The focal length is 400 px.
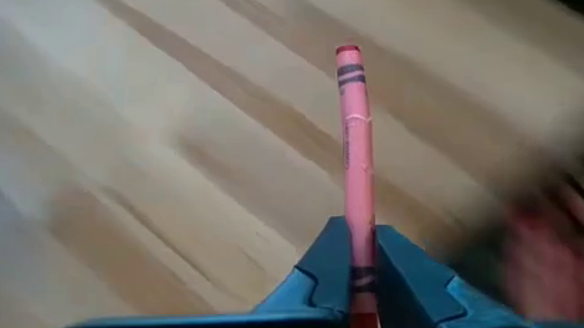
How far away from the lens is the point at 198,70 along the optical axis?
0.807 ft

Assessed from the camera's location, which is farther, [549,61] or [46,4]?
[46,4]

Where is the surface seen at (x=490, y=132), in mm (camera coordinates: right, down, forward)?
(103, -16, 200)

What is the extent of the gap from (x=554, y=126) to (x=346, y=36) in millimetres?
119

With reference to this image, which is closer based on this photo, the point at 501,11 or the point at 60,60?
the point at 501,11

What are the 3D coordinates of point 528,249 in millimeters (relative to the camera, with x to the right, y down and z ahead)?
(118, 42, 188)

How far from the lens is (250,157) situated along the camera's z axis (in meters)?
0.234

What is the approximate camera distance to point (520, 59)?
0.199 m

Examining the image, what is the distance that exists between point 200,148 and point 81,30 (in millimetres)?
112

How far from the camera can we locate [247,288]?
230 millimetres

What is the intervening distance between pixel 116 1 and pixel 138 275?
169mm

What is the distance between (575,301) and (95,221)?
268mm

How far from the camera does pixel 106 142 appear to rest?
0.850 feet

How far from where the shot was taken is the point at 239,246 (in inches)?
9.16

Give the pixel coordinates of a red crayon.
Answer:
(354,159)

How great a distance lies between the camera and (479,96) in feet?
0.666

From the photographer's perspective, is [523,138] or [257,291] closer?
[523,138]

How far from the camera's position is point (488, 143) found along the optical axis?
20.0cm
